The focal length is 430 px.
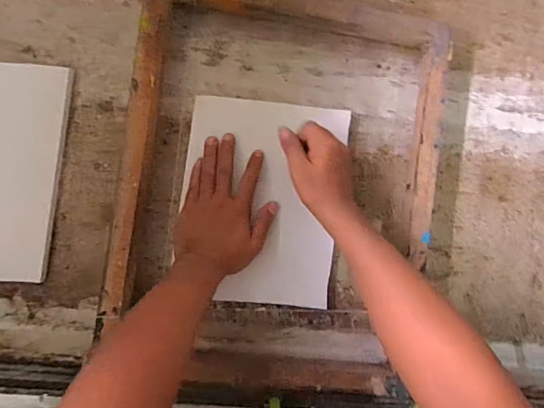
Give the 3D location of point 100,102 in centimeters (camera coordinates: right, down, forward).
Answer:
(-21.8, -13.3, 60.0)

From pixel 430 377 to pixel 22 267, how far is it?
0.499 m

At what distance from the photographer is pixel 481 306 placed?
589mm

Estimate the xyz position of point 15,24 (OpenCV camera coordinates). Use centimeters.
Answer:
(-32.1, -23.0, 59.8)

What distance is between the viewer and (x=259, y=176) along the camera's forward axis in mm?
591

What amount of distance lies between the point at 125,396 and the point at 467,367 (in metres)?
0.282

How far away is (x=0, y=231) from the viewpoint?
1.941 feet

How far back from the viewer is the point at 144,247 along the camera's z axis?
576 millimetres

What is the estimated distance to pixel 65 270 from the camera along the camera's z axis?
60.9cm

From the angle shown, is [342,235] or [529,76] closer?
[342,235]

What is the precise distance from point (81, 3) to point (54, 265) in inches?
13.36

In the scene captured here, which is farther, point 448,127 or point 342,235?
point 448,127

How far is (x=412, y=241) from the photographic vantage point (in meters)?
0.555

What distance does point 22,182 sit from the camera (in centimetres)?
58.9

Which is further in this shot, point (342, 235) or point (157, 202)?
point (157, 202)

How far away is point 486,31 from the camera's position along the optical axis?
590 millimetres

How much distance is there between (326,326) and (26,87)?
0.489 meters

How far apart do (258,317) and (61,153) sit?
330 mm

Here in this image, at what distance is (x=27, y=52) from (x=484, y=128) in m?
0.623

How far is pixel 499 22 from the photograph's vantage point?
1.937ft

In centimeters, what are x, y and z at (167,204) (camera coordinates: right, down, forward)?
(-13.1, -0.1, 59.4)
